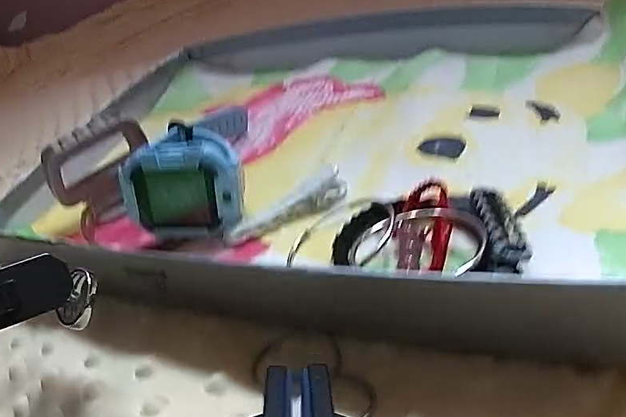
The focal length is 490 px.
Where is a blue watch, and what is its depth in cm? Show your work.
Position in the image: (182, 183)
Edge pixels: (118, 173), (242, 173)
Size in the image = 242 - 118 = 124 px
Real size ≈ 5.4 cm
Distance from the camera = focal length * real size / size in the image = 490 * 5.4 / 124 = 21.3 cm
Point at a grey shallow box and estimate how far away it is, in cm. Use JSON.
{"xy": [509, 316], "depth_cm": 11.2}
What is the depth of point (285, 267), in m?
0.136
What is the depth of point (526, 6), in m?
0.261
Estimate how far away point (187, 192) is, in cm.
20.4
